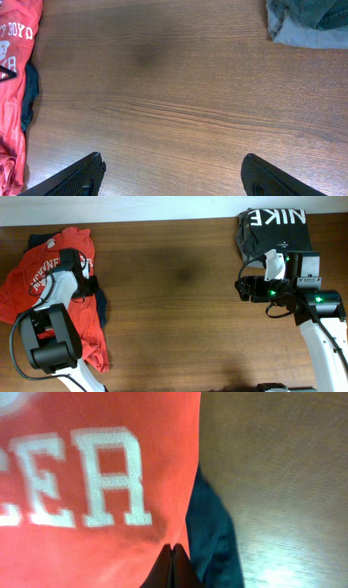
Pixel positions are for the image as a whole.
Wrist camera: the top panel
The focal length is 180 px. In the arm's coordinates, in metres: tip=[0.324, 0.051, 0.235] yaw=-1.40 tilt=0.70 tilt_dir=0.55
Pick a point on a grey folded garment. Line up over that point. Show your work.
Grey folded garment: at (304, 35)
Going straight down, the gripper lands at: (211, 143)
Offset right in the picture: about 0.159 m
Offset up in the picture: about 0.175 m
Picture right, in the arm's axes = (cos(yaw), sin(yaw)) = (cos(-1.40), sin(-1.40)) = (0.170, -0.985)
Picture up, in the arm's axes = (-sin(yaw), cos(yaw)) = (0.985, 0.170)
Move = offset right * picture right + offset up * picture up = 0.159 * (0.170, -0.985) + 0.175 * (0.985, 0.170) = (0.199, -0.127) m
New position = tip + move = (0.324, 0.051) + (0.199, -0.127) = (0.523, -0.076) m
Distance to move = sqrt(0.199^2 + (-0.127)^2) = 0.236 m
Lined up to begin with (within 0.02 m)? 0.236 >= 0.02, so no
